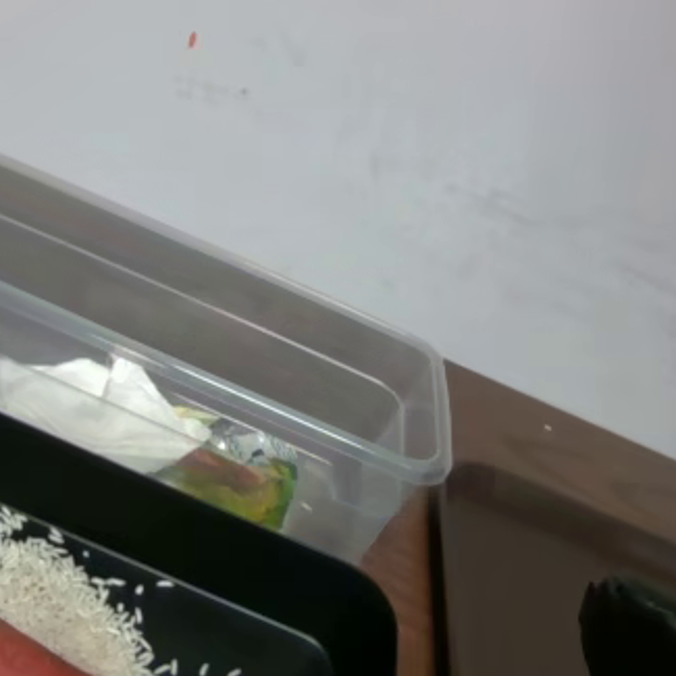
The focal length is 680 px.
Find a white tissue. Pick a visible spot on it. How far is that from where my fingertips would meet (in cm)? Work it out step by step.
Where the fingertips would meet: pixel (258, 613), depth: about 9.5 cm
White tissue: pixel (98, 404), depth: about 30.6 cm
Ahead = object depth - fingertip depth = 30.6 - 9.5 = 21.1 cm
Right of the fingertips: about -7.4 cm
Down from the fingertips: about -2.0 cm
Straight-line distance = sqrt(ahead^2 + right^2 + down^2) = sqrt(21.1^2 + (-7.4)^2 + (-2.0)^2) = 22.4 cm
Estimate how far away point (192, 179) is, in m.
0.592
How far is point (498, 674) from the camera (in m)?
0.326
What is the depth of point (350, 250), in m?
0.592
